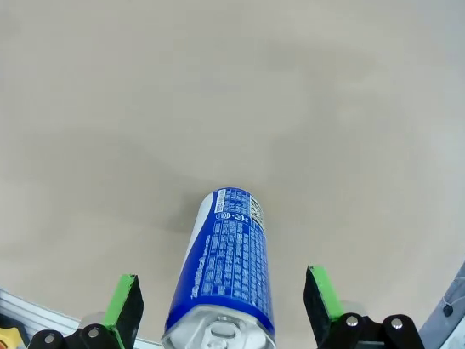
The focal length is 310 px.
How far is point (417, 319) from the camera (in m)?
0.28
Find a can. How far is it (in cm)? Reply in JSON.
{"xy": [219, 330], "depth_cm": 12.3}
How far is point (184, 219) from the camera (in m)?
0.26
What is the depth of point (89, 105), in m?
0.23
